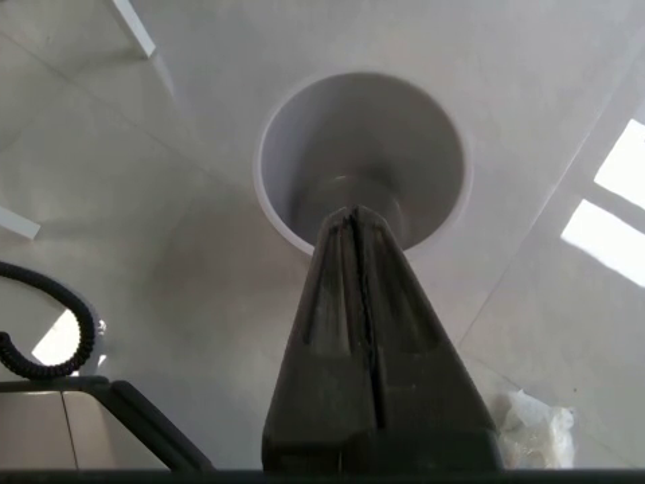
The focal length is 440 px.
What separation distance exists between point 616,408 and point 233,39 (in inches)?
34.13

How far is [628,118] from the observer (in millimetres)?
738

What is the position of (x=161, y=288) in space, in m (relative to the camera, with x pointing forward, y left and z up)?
(0.691, 0.253, -0.073)

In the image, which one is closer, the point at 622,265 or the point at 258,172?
the point at 258,172

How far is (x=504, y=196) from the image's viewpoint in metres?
0.71

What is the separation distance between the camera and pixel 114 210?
72.4 cm

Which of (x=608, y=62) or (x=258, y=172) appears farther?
(x=608, y=62)

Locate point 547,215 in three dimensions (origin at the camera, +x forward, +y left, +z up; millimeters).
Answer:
(704, -364, 43)

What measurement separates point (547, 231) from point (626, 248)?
0.13 metres

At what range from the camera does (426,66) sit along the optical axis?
76.5cm

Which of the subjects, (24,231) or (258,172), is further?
(24,231)

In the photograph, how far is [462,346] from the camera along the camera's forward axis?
661 mm

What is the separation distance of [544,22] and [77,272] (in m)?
0.91

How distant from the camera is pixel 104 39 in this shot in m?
0.80

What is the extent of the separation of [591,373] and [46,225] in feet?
2.92

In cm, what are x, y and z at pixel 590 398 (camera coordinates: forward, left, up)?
(63.8, -39.4, -23.0)

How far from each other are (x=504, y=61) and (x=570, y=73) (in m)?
0.12

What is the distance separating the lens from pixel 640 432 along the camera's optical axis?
625mm

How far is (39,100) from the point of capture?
0.78 meters

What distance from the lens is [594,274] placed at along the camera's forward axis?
2.245 ft

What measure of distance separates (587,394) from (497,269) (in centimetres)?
22.0
